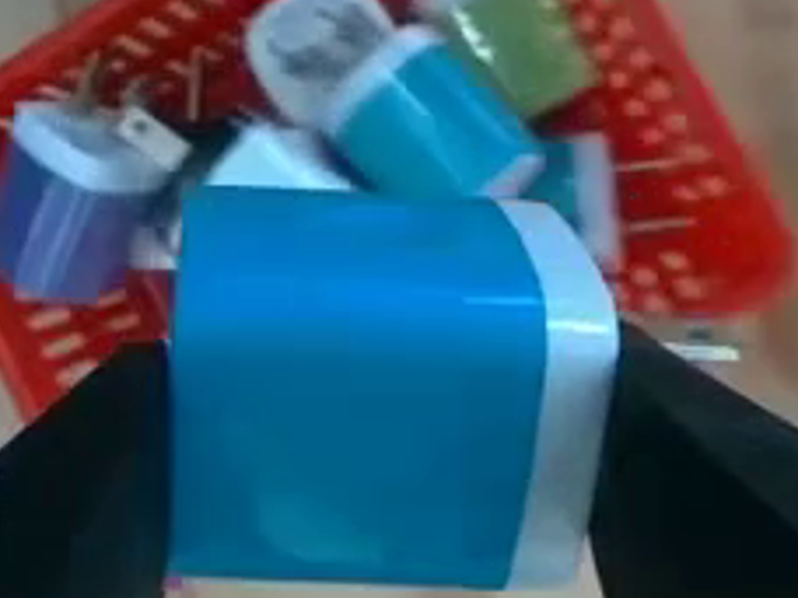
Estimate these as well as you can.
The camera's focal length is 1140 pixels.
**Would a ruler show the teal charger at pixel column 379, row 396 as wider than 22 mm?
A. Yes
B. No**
A

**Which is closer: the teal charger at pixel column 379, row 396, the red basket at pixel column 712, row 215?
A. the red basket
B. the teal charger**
B

